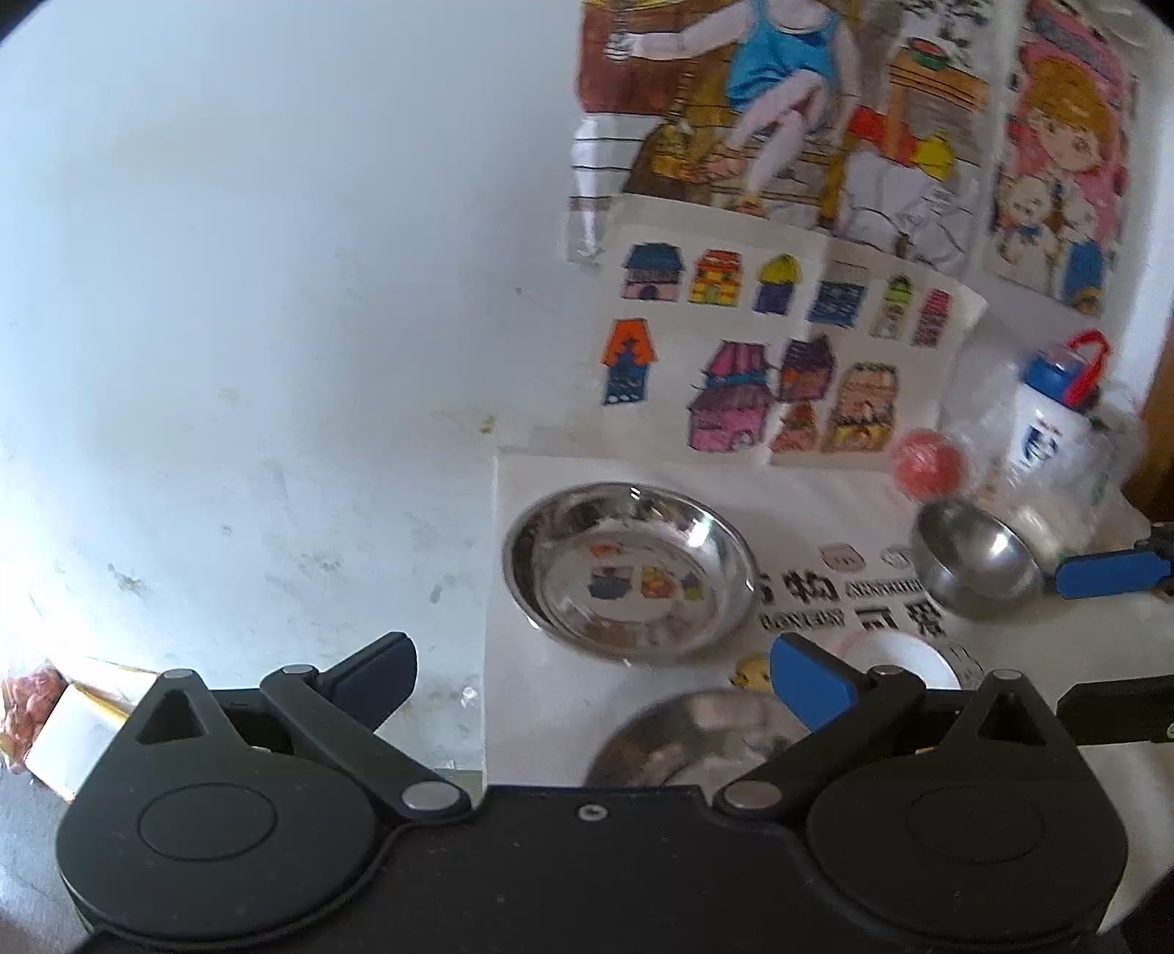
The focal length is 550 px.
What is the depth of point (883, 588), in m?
0.38
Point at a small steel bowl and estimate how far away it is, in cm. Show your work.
Position in the image: (625, 571)
Edge pixels: (502, 556), (755, 587)
Span in pixels = sqrt((755 - 502)^2 + (587 - 556)^2) = 255 px
Physical span: about 15.9 cm
Depth = focal length * physical span / span in pixels = 550 * 15.9 / 255 = 34.3 cm
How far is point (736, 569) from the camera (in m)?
0.35
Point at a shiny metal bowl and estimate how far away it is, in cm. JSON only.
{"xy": [703, 740], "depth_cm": 25.8}
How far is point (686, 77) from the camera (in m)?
0.31
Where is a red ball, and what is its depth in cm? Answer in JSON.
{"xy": [927, 461], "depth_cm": 45.0}
